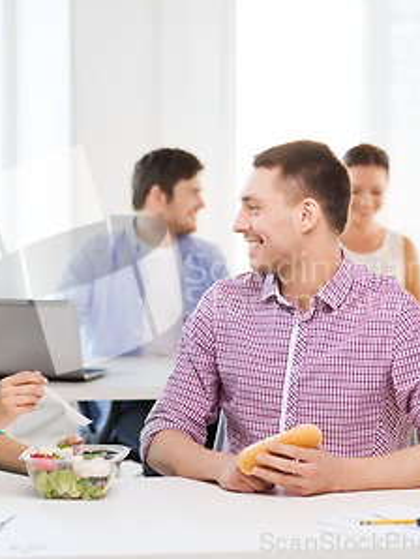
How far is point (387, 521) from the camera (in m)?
2.236
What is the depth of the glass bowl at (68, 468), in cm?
242.0
